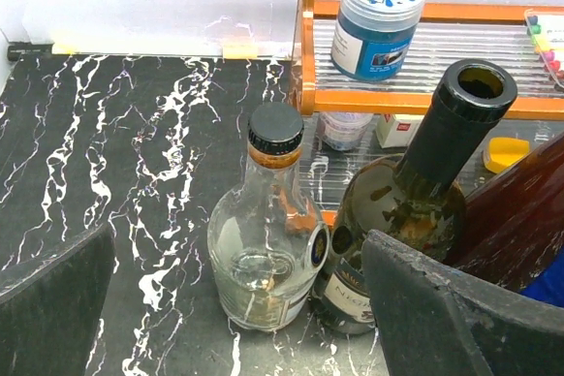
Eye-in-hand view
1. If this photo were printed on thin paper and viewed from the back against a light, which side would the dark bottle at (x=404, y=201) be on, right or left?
Left.
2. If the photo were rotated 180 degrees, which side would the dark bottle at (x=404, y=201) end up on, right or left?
Left.
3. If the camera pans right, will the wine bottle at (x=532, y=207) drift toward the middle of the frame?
Yes.
